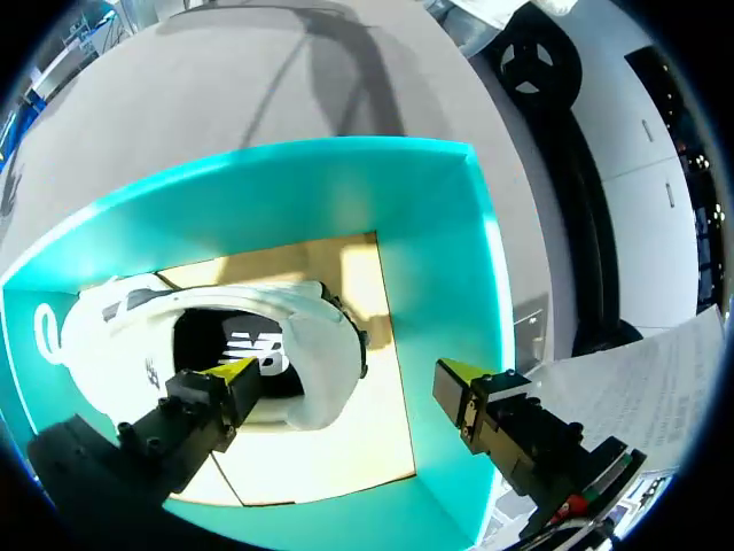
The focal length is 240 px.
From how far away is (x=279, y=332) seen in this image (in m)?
0.148

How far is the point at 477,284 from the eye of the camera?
0.329 ft

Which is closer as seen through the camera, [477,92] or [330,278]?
[330,278]

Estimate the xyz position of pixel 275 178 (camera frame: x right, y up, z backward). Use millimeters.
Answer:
(-31, 36, -82)

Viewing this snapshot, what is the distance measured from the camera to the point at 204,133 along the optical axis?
187 millimetres

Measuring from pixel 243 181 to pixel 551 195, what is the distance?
0.477m

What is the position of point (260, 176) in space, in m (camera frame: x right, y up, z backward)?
(-0.035, 0.035, -0.077)

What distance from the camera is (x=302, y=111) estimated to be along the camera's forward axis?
214 millimetres

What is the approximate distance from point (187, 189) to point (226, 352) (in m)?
0.115

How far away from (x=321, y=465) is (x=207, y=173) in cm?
25.9

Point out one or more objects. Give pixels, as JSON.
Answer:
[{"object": "white shoe", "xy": [115, 333]}]

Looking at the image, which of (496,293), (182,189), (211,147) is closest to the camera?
(182,189)

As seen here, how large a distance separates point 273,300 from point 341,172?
62 mm

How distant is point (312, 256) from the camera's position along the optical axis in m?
0.203

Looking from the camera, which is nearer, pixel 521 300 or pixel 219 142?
pixel 219 142

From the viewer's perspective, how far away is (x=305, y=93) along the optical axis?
0.216 metres

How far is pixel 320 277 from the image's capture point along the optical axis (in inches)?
8.05

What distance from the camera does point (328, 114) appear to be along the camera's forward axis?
0.724 ft
